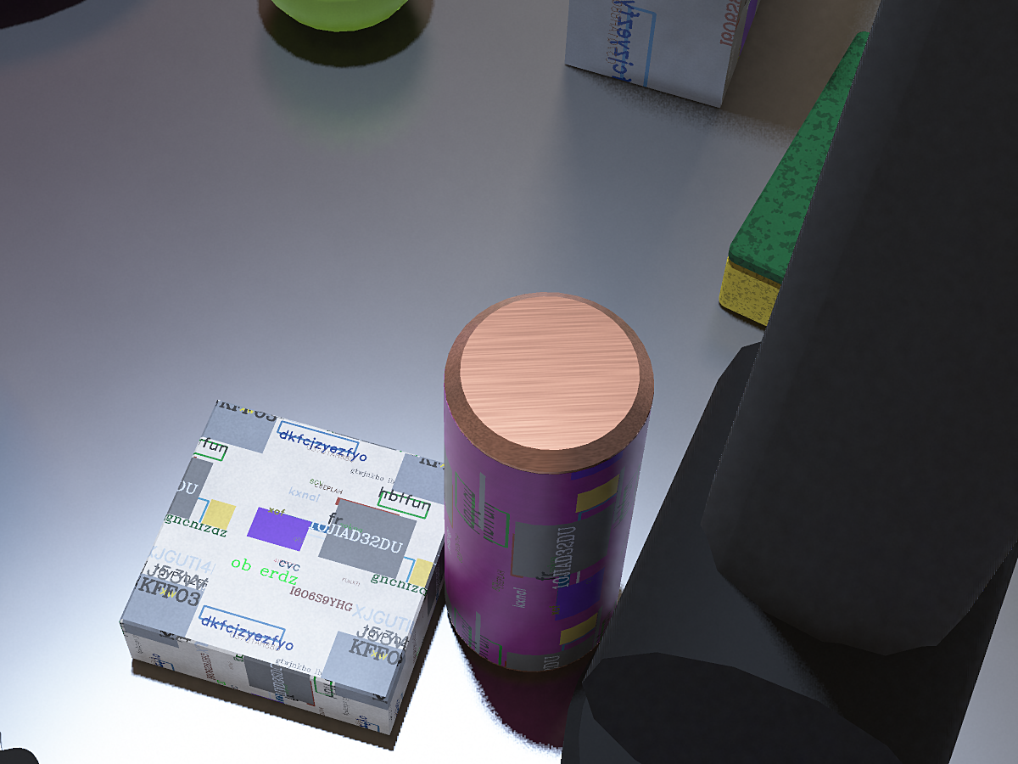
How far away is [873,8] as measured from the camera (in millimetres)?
730

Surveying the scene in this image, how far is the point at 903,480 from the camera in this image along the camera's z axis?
1.116 ft

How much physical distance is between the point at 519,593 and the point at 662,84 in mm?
239

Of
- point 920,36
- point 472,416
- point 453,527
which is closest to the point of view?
point 920,36

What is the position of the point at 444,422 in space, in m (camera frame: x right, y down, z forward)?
(-0.016, 0.010, 0.501)

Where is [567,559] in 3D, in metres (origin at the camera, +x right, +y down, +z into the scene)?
(0.016, 0.048, 0.521)

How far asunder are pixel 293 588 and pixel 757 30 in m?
0.29

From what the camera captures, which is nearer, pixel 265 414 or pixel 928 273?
pixel 928 273

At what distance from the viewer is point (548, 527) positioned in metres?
0.50

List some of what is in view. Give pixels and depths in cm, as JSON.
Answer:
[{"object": "box", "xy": [294, 567], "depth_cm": 57.4}]

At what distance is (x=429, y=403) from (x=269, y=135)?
12.5 cm

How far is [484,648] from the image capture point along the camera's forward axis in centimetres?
58.0

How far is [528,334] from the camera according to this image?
493 mm

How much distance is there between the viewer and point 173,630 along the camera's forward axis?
562 millimetres

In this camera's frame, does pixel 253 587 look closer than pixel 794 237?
Yes

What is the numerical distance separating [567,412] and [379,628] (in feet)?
0.38

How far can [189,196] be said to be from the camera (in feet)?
2.22

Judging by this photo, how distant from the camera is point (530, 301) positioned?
1.633 ft
